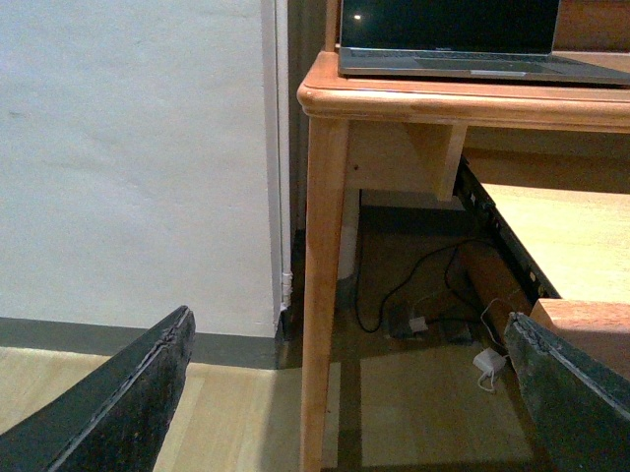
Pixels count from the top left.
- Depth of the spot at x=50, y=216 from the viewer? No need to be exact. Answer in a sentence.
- The distance between the camera and the spot at x=50, y=216 comes out to 769mm.
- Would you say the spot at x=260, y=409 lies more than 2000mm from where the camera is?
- No.
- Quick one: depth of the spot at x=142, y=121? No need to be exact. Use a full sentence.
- The z-distance from the camera to the spot at x=142, y=121 is 661mm.
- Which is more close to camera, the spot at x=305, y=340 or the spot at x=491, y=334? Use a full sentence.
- Of the spot at x=305, y=340 and the spot at x=491, y=334, the lower depth value goes to the spot at x=305, y=340.
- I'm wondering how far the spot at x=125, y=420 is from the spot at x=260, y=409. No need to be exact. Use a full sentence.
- The segment joining the spot at x=260, y=409 and the spot at x=125, y=420 has a length of 871mm.
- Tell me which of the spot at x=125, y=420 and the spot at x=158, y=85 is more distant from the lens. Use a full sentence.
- From the camera's viewpoint, the farther of the spot at x=125, y=420 and the spot at x=158, y=85 is the spot at x=158, y=85.
